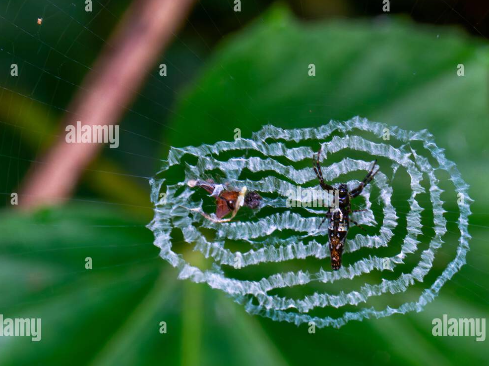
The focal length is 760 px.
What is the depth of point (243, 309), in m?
0.06
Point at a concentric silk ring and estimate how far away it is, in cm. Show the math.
Position in the image: (305, 225)
Endpoints: (152, 219), (467, 219)
Size in the image = 467 - 152 = 315 px
Real size ≈ 2.5 cm
Depth = focal length × real size / size in the image = 760 × 2.5 / 315 = 6.0 cm
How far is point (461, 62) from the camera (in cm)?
5.7
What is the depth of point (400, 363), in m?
0.06
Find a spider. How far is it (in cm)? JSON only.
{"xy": [339, 210], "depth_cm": 6.1}
